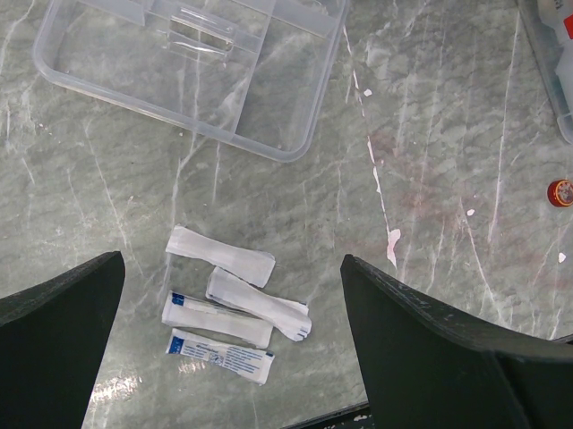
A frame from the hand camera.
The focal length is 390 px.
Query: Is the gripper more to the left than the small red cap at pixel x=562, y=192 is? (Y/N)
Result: Y
